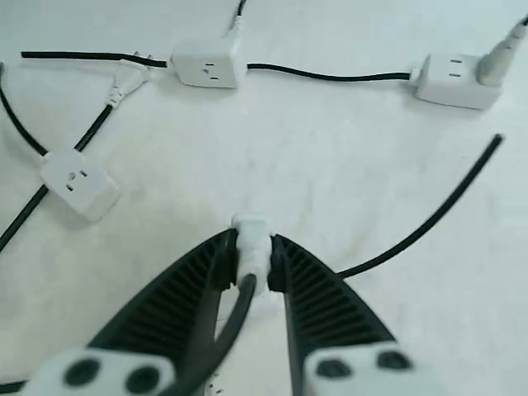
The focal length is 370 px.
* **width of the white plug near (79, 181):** 0.028 meters
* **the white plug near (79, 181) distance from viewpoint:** 0.238 meters
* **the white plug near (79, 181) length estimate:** 0.058 meters
